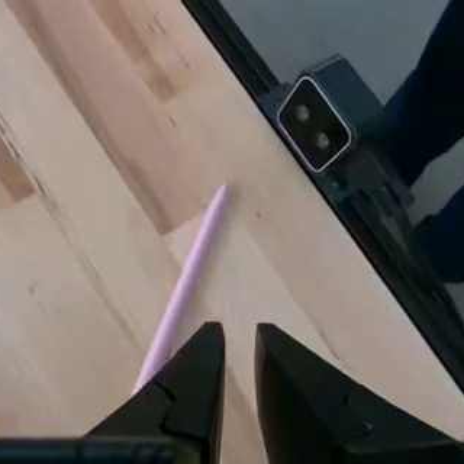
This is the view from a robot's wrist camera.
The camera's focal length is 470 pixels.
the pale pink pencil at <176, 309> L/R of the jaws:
left
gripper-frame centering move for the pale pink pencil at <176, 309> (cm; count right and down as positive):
[-2.5, 5.2]
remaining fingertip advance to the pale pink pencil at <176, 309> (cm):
13.1
